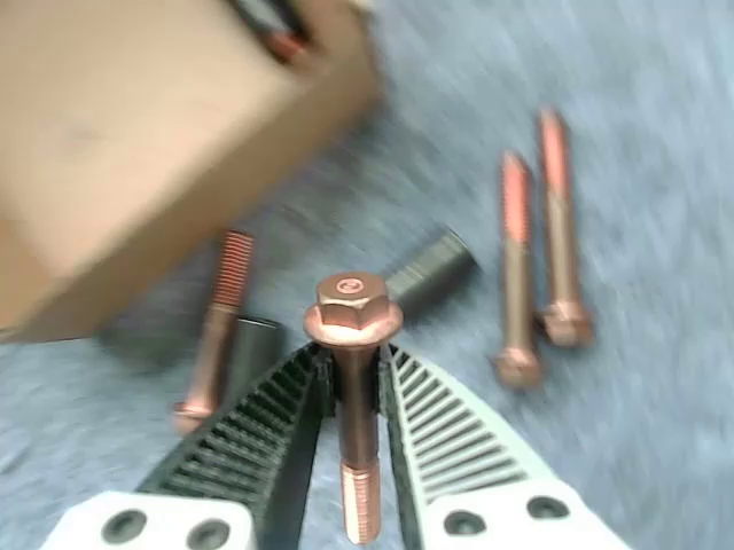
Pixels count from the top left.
1. Depth estimate for the surface at (165,347), please.
7.9 inches
2. Let me know the depth of the surface at (244,515).
2.8 inches
3. What's the camera depth reading for the surface at (320,447)?
7.5 inches
4. Distance of the surface at (156,523) from the lens?
2.8 inches
5. I want to know how far the surface at (506,268) is from the surface at (298,274).
3.0 inches
6. Judging from the image, how far is the surface at (244,515) from the surface at (156,523)?
0.5 inches
7. How far is the surface at (506,268) from me, looking through this camera?
7.0 inches
